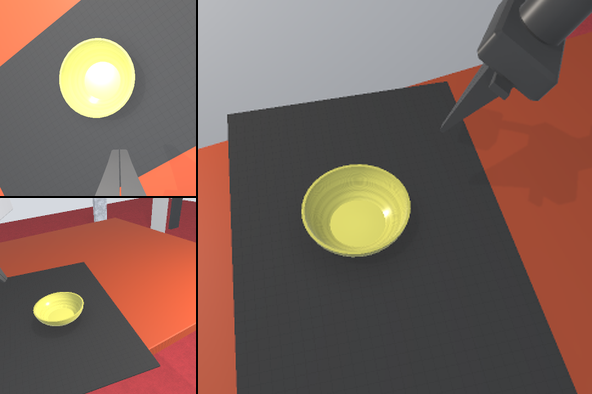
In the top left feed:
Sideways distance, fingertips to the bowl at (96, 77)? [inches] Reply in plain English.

The sideways correction needed to align the end effector with the bowl at (96, 77) is 1.4 in to the left.

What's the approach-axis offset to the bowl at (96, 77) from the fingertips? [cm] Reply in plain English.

Counting only the direction the gripper points, the bowl at (96, 77) is ahead of the jaw tips by 15.4 cm.

